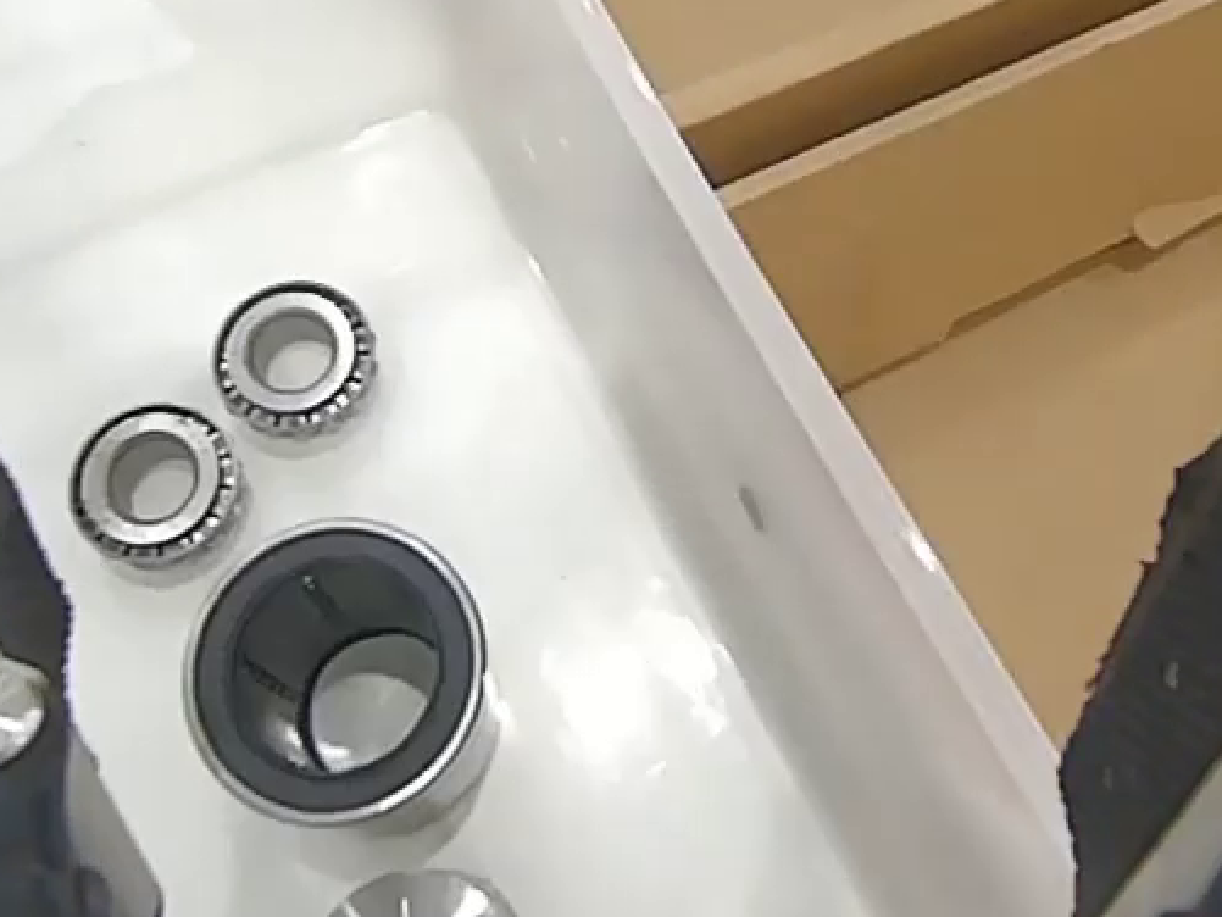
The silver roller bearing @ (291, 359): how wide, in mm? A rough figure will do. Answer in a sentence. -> I'd say 37 mm.
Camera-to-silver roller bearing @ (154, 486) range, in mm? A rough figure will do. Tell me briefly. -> About 273 mm from the camera.
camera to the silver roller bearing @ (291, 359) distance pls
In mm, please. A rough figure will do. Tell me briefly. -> Roughly 290 mm.
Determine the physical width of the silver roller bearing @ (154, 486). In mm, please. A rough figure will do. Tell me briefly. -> About 36 mm across.
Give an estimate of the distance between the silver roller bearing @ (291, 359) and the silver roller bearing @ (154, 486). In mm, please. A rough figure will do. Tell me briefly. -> Just about 44 mm.
